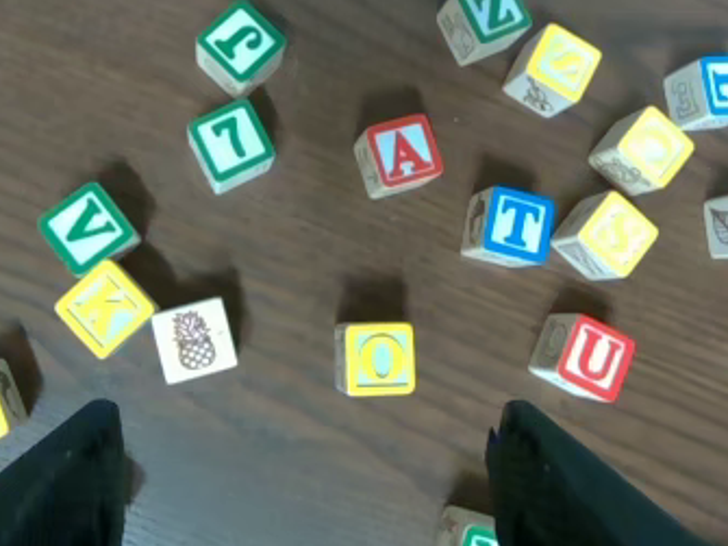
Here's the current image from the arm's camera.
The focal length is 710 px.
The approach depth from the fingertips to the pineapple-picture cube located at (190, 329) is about seventeen centimetres.
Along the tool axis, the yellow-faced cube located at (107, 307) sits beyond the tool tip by seventeen centimetres.
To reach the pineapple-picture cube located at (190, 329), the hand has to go left.
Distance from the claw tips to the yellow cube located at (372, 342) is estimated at twenty-one centimetres.
